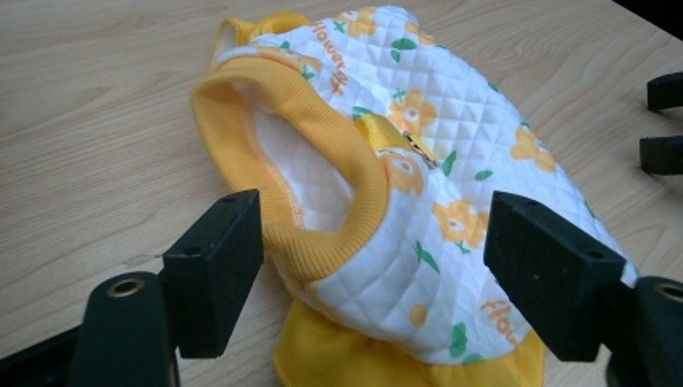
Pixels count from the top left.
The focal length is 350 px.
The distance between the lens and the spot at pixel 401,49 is 20 centimeters.
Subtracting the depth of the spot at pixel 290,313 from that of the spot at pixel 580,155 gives 9 centimeters.
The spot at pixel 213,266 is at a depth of 7 centimeters.
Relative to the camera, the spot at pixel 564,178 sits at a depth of 16 centimeters.
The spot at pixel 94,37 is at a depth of 22 centimeters.
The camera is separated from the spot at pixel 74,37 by 22 centimeters.
